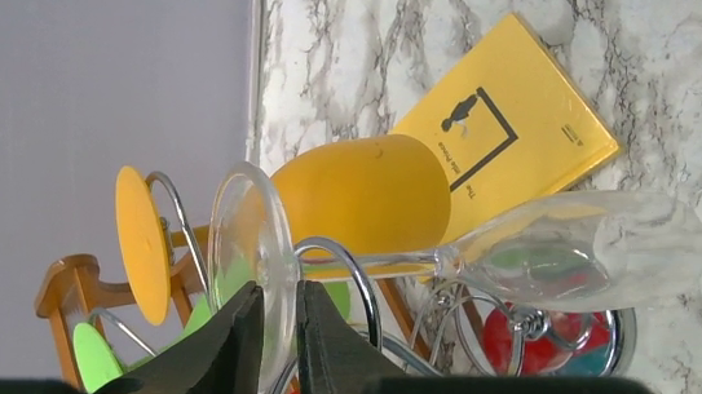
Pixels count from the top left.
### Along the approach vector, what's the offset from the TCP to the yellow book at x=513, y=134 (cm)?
25.2

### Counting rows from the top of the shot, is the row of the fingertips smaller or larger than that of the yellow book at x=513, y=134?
larger

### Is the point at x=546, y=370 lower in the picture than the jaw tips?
yes

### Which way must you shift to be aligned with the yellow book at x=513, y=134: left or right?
right

